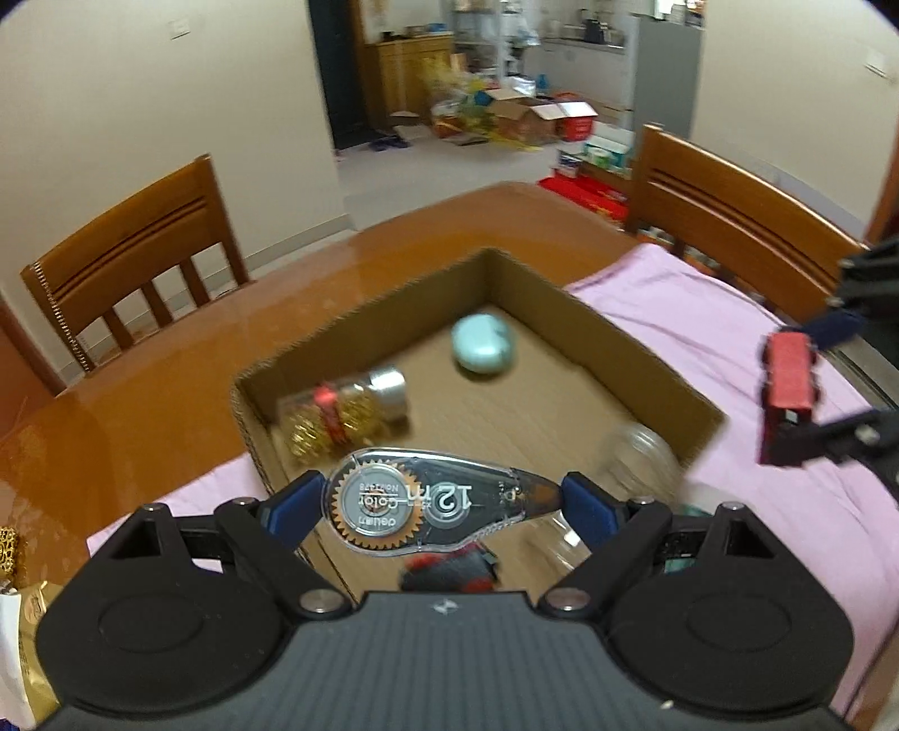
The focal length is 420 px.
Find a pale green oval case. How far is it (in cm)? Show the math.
Pixel: (482, 349)
Opposite edges: (452, 350), (514, 342)
Size in pixels = √((514 − 452)² + (350 − 342)²) = 63 px
Real size ≈ 5.2 cm
Depth = focal length × real size / size in pixels = 420 × 5.2 / 63 = 34.7 cm
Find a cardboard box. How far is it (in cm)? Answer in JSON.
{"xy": [646, 366], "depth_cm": 27.0}
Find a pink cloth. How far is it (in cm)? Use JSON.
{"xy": [703, 315], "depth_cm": 38.8}
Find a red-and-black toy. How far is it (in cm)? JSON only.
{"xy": [450, 568], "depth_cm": 20.0}
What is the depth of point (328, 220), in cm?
201.7
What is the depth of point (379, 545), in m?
0.128
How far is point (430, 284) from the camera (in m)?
0.346
